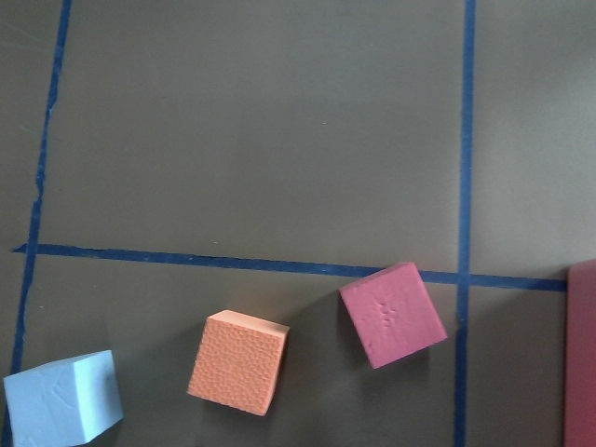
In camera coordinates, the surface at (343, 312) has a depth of 380 mm.
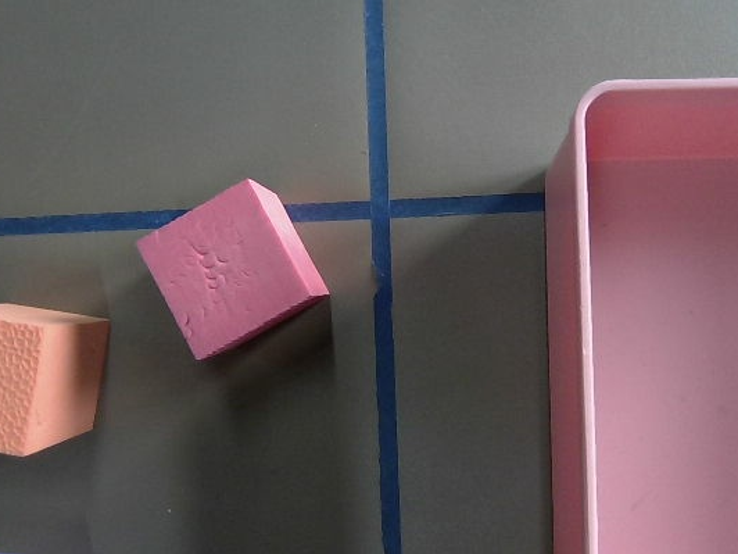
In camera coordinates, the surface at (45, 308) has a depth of 357 mm.
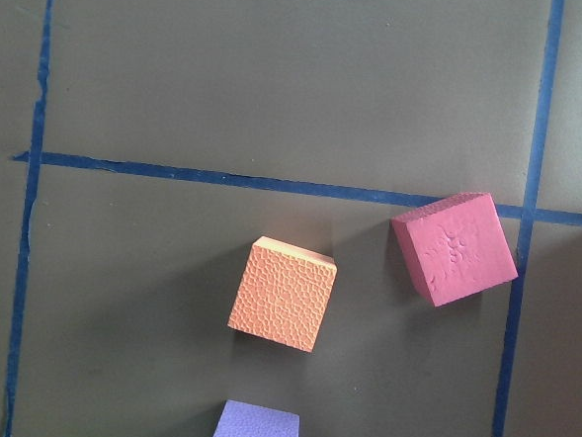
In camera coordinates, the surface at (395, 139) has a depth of 360 mm.
